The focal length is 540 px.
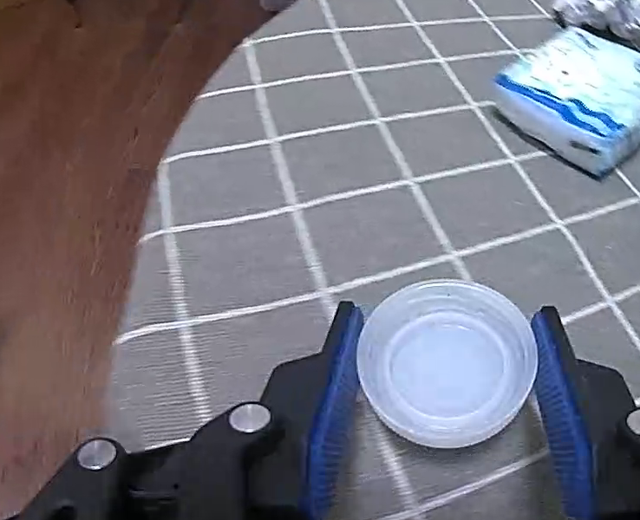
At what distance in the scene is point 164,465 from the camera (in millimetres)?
81

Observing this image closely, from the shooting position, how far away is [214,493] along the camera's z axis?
0.069m

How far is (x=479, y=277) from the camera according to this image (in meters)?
0.153

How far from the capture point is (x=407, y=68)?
0.213 metres

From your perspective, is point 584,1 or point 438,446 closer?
point 438,446

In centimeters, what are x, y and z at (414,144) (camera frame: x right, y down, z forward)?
(3.4, -4.2, 18.6)

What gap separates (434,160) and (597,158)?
0.060 metres

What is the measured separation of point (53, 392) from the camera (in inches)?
26.27

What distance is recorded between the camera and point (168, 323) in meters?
0.144

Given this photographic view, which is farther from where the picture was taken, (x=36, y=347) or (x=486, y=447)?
(x=36, y=347)

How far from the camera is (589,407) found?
0.080 meters

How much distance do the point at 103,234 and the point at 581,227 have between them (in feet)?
2.596

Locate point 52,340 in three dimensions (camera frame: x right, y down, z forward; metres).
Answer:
(-0.399, 0.127, 0.712)

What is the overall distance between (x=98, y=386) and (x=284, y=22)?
60.1cm

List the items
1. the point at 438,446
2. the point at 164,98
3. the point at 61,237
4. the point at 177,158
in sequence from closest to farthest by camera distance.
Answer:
the point at 438,446
the point at 177,158
the point at 61,237
the point at 164,98

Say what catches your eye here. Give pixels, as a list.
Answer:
- clear plastic lid (448, 362)

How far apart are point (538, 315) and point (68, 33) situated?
1.399 m

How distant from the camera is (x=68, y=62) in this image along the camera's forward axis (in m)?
1.096
